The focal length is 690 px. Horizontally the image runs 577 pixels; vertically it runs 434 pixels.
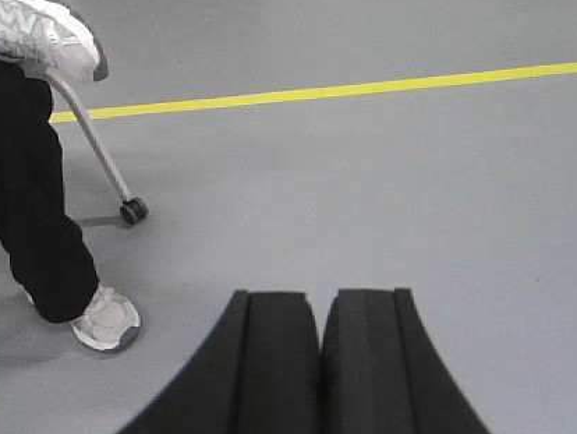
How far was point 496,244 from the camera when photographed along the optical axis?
1369mm

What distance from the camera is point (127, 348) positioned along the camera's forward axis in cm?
132.1

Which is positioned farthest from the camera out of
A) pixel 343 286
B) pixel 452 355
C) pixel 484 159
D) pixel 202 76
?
pixel 202 76

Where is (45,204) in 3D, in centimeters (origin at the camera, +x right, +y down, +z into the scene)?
(-40.5, -2.2, 118.2)

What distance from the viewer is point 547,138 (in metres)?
1.605

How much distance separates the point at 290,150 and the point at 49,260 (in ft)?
2.283

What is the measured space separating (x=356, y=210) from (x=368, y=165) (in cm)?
16.2

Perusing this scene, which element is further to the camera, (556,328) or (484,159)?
(484,159)

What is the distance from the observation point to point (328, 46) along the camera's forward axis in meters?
2.138

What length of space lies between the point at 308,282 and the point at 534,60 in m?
1.007

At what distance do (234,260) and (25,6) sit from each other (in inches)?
25.25

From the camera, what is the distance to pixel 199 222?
1566 mm

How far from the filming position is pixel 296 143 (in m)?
1.751

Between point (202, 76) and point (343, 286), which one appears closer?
point (343, 286)

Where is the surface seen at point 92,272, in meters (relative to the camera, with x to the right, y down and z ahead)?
(-0.362, 0.102, 1.317)

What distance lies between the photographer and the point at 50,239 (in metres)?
1.213

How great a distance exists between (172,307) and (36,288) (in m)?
0.254

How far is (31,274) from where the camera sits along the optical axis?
1.242 metres

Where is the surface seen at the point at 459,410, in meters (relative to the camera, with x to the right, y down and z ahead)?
(0.025, 0.028, 0.103)

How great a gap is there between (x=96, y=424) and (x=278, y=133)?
868 millimetres

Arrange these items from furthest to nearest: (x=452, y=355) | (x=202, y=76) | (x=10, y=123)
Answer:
(x=202, y=76) > (x=452, y=355) > (x=10, y=123)

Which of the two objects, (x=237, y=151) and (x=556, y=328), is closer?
(x=556, y=328)

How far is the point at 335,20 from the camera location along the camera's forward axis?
7.476 feet
